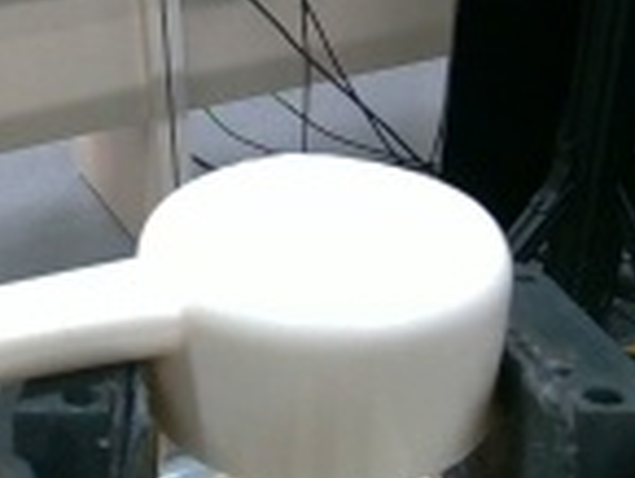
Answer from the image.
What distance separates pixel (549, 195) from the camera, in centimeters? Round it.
~136 centimeters
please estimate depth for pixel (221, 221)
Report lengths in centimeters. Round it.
~9 centimeters
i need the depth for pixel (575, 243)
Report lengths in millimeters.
~1370 millimeters
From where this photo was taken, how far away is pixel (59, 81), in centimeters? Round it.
~142 centimeters
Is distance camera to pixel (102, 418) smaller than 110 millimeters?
Yes
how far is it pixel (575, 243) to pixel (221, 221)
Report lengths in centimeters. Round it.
~133 centimeters
